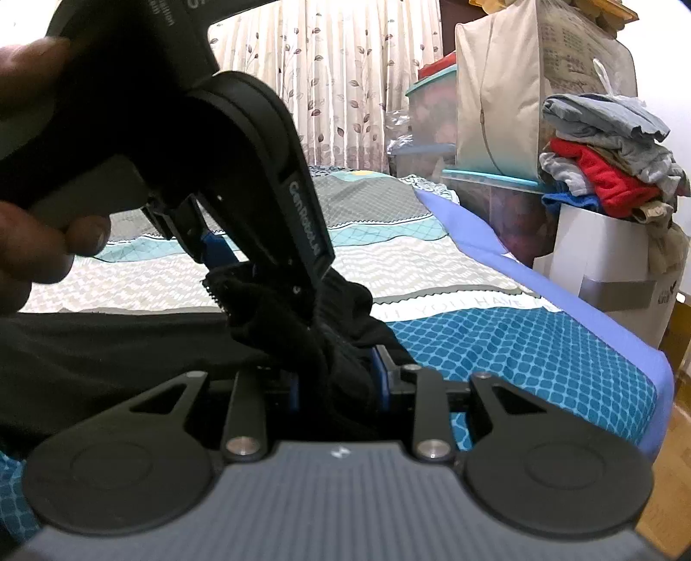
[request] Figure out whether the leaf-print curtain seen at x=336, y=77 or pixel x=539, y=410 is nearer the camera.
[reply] pixel x=539, y=410
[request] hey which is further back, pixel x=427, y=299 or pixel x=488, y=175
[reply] pixel x=488, y=175
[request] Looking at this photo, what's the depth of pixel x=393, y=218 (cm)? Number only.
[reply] 66.9
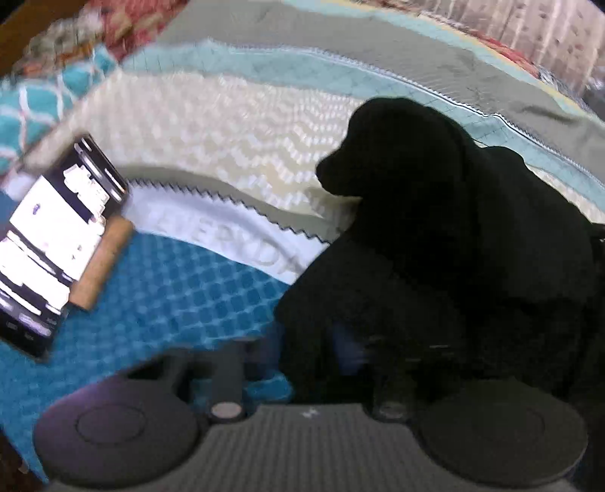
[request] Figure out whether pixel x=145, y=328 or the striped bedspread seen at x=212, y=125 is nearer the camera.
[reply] pixel x=145, y=328
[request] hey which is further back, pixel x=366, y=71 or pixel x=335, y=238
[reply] pixel x=366, y=71
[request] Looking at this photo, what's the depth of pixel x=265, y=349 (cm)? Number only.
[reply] 9.0
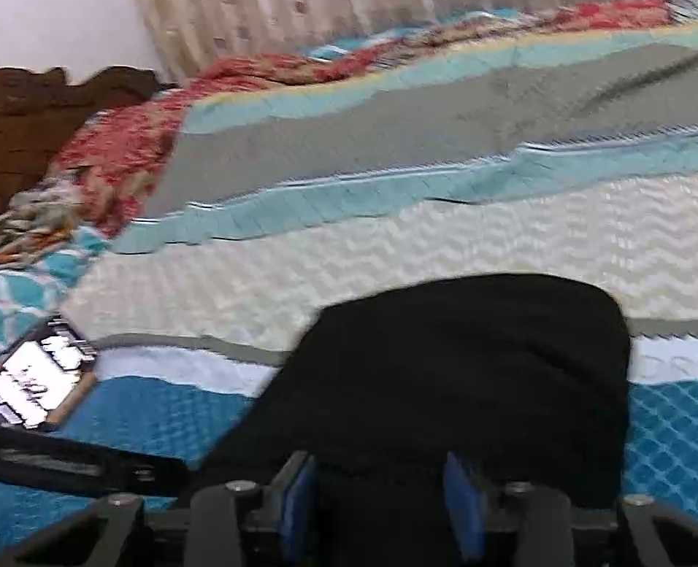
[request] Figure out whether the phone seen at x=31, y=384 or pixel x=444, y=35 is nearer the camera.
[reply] phone seen at x=31, y=384
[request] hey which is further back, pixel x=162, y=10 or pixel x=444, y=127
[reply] pixel x=162, y=10
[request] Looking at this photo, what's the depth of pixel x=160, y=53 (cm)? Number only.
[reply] 153.1
